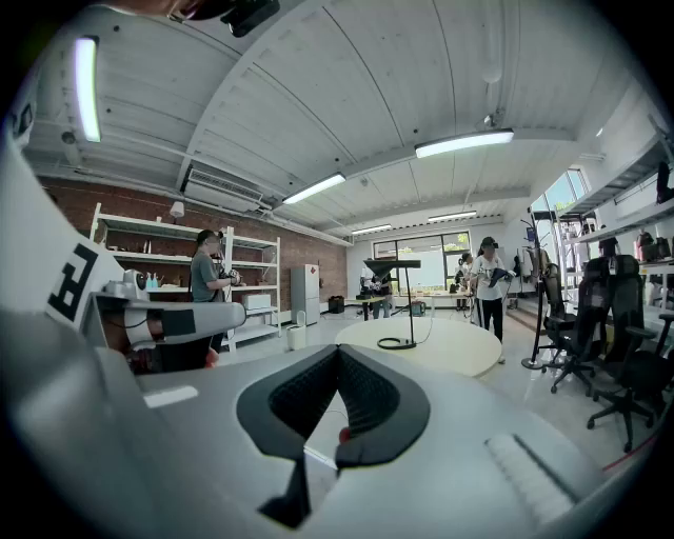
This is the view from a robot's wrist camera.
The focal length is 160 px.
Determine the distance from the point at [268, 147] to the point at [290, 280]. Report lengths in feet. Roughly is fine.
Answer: 9 ft
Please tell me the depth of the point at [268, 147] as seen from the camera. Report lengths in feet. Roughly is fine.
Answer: 5 ft
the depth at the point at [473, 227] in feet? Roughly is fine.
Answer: 12 ft
